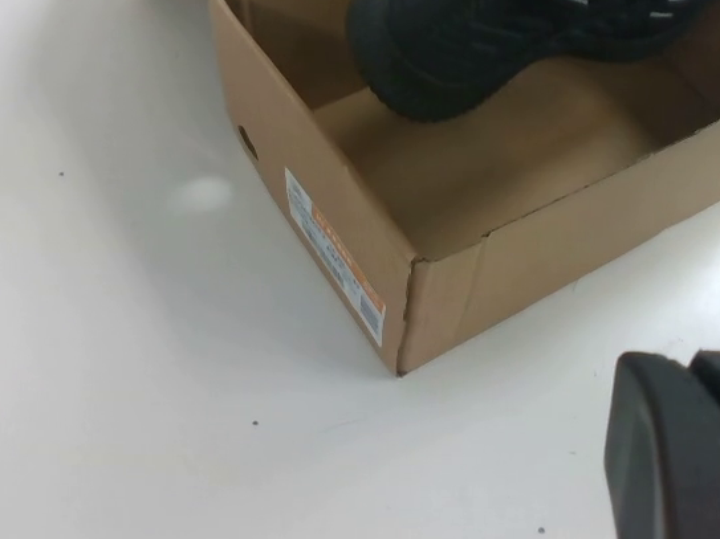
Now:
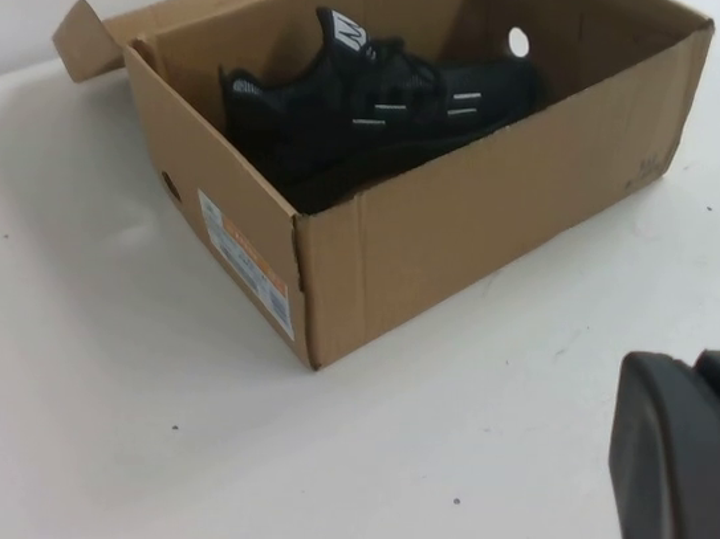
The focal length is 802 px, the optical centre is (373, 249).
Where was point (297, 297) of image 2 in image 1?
[398, 323]
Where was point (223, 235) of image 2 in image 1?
[309, 219]
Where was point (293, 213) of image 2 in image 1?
[413, 257]
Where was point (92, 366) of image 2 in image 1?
[166, 346]
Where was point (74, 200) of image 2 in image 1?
[137, 136]
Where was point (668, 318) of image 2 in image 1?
out of view
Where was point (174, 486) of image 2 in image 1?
[256, 495]
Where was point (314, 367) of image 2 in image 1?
[400, 373]
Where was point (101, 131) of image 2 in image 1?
[161, 47]
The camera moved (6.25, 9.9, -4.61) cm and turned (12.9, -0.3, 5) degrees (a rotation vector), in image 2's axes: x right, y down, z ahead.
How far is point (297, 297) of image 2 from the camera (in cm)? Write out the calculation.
In image 1: (398, 323)
Lens distortion: small
With the camera's turn undone = (398, 323) rotated by (-12.9, 0.3, -5) degrees = (418, 509)
Disparity in y = 509 - 297 = 212 px
Pixels from centre = 509 - 249 = 260 px
Depth = (focal length * move down - pixels from centre * move ahead) / disparity = (802 * 9.9 - 260 * (-4.61)) / 212 = (7939.8 - (-1198.6)) / 212 = 9138.4 / 212 = 43.1 cm
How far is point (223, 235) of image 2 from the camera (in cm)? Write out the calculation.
In image 1: (309, 219)
Lens distortion: small
With the camera's turn undone = (309, 219) rotated by (-12.9, 0.3, -5) degrees = (318, 407)
Disparity in y = 407 - 235 = 172 px
Pixels from centre = 407 - 249 = 158 px
Depth = (focal length * move down - pixels from centre * move ahead) / disparity = (802 * 9.9 - 158 * (-4.61)) / 172 = (7939.8 - (-728.38)) / 172 = 8668.18 / 172 = 50.4 cm
